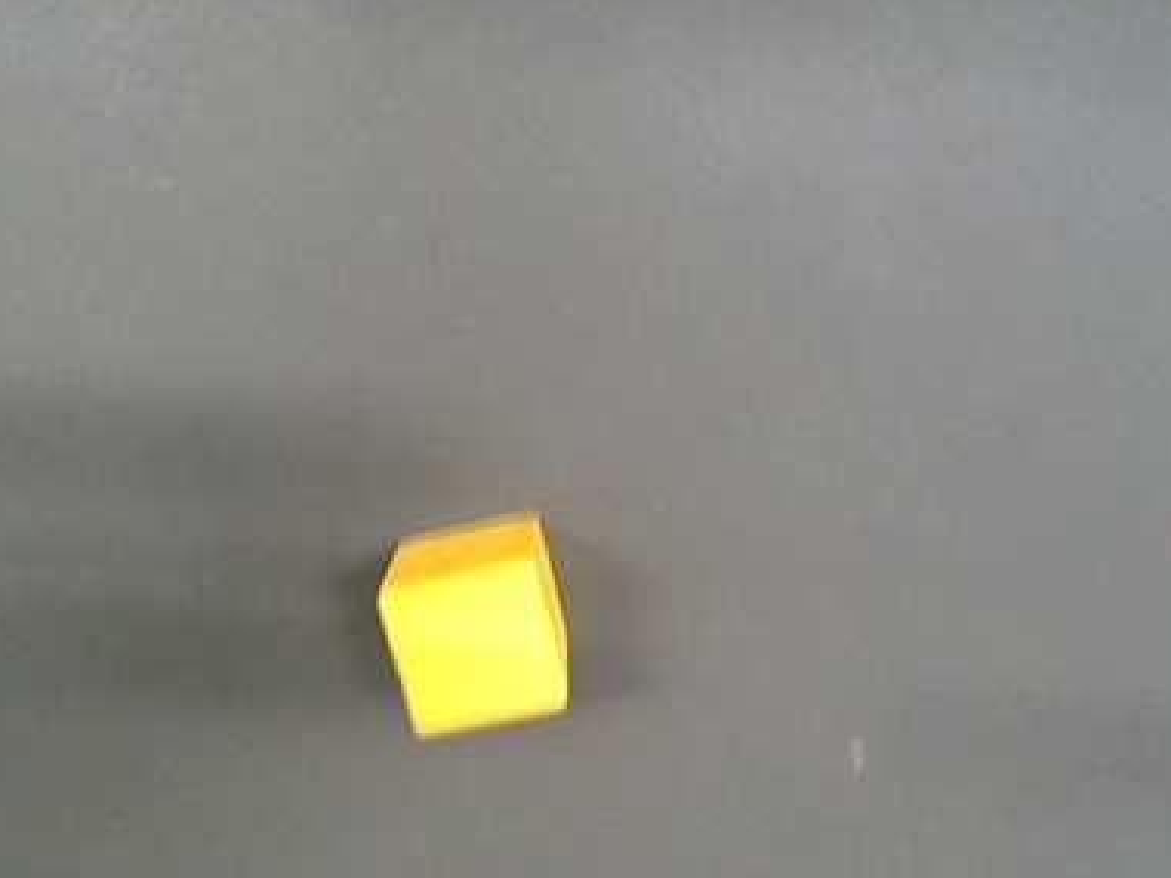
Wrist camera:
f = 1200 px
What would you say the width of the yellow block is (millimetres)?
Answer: 52 millimetres
